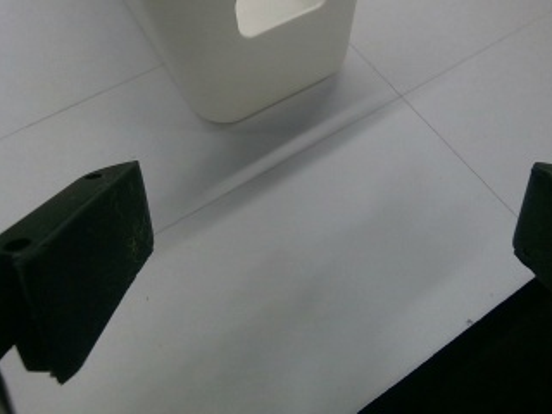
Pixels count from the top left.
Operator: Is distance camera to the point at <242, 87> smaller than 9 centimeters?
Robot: No.
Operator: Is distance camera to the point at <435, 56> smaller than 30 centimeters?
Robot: Yes.
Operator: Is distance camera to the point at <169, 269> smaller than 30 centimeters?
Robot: Yes.
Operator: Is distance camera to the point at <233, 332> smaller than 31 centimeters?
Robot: Yes.
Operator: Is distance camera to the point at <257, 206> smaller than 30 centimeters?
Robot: Yes.
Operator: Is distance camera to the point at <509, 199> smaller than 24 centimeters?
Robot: Yes.
